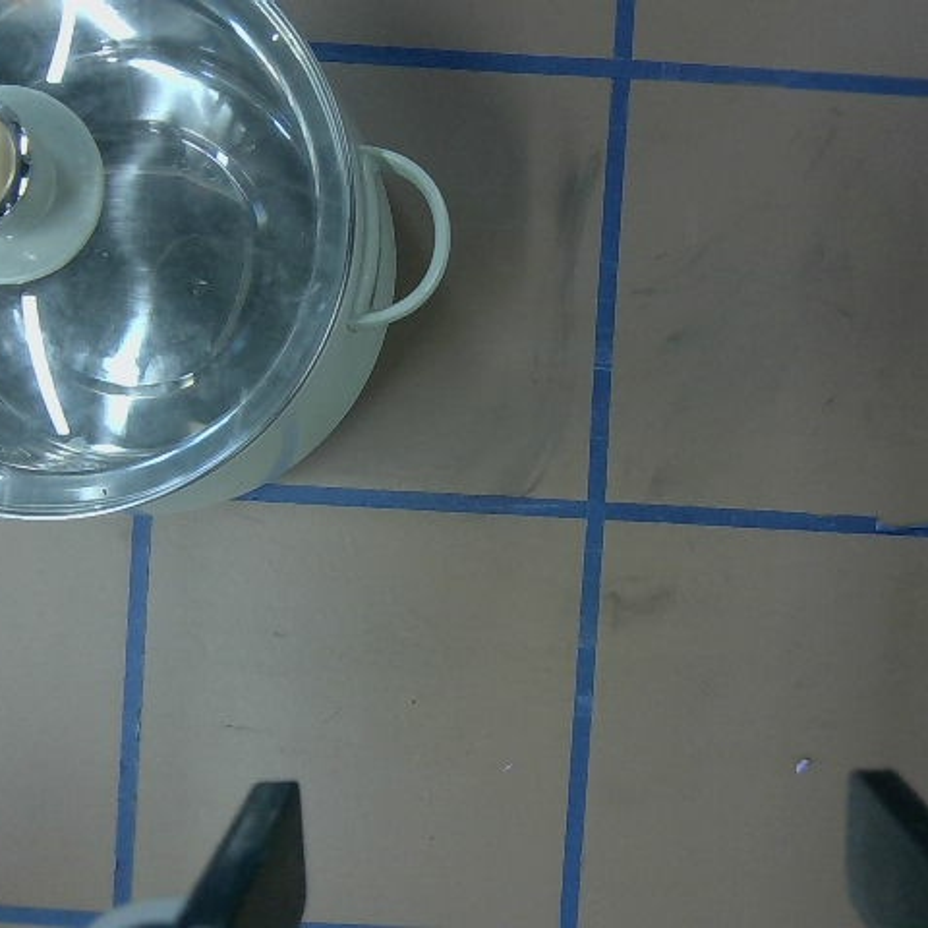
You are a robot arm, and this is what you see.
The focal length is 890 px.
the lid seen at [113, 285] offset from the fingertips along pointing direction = 230 millimeters
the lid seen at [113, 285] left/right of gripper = left
